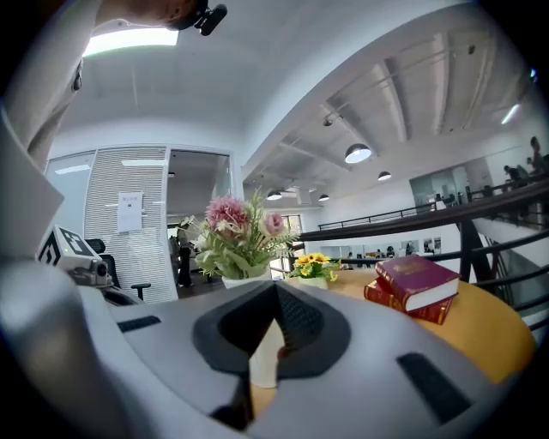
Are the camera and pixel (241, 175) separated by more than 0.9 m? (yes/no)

yes

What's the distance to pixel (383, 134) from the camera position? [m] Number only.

2.99

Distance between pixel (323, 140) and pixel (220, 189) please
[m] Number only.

3.24

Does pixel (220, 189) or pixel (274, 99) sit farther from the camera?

pixel (220, 189)

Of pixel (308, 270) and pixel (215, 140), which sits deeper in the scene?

pixel (215, 140)

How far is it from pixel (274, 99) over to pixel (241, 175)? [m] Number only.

1.13

